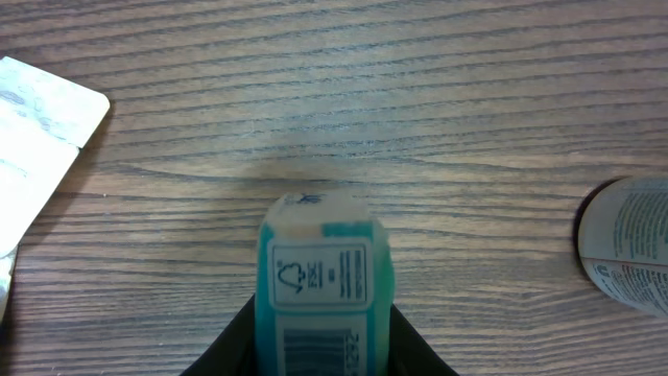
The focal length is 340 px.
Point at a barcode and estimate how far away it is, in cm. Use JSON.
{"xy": [320, 350], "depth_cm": 6.6}
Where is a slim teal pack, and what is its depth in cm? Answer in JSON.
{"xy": [326, 273], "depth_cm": 6.5}
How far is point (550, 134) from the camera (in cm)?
17.7
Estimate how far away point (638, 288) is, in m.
0.15
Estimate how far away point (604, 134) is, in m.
0.18
